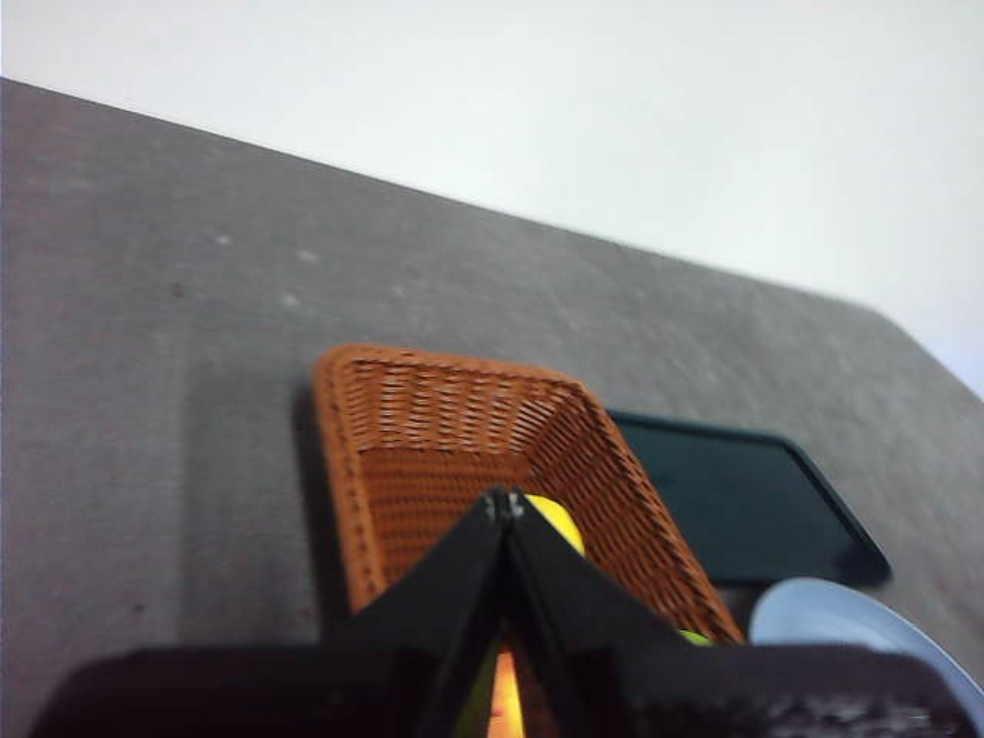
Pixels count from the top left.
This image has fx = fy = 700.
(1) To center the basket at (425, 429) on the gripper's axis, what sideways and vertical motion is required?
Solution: It's 5.0 centimeters left and 11.8 centimeters down in the gripper's frame.
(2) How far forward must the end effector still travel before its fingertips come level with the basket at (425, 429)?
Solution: The basket at (425, 429): 28.5 centimeters.
